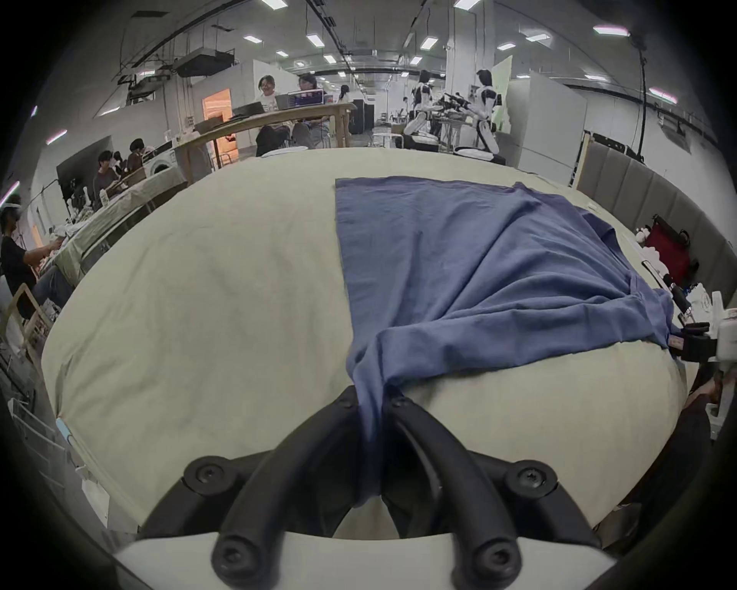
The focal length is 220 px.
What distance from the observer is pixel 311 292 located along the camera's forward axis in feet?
0.610

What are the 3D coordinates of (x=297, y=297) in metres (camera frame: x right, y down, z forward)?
(-0.062, 0.001, 0.181)

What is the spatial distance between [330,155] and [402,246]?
0.663 m

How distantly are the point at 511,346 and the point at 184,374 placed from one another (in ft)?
0.812

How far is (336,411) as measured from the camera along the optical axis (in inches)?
3.31

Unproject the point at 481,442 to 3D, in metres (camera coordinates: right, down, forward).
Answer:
(0.066, 0.086, 0.099)

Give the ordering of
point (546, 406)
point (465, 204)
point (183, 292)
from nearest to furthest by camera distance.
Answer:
point (546, 406), point (183, 292), point (465, 204)

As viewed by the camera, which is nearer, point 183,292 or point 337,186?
point 183,292

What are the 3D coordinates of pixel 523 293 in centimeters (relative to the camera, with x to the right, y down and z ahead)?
(13.7, -0.2, 16.5)

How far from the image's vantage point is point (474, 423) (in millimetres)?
107

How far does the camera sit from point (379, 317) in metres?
0.160

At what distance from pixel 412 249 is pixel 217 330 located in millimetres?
203

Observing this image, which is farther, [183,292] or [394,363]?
[183,292]

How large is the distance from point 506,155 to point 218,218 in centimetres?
383.8

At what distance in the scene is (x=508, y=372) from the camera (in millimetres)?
127

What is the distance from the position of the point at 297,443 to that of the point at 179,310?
199 mm

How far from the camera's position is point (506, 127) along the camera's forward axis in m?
2.193

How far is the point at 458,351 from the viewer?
12.8 cm

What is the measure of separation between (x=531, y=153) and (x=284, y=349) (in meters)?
3.557

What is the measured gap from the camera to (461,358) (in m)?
0.128

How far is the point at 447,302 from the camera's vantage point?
16.5cm

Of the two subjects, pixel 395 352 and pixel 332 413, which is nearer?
pixel 332 413

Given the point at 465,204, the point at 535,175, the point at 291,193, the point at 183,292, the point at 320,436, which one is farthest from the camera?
the point at 535,175
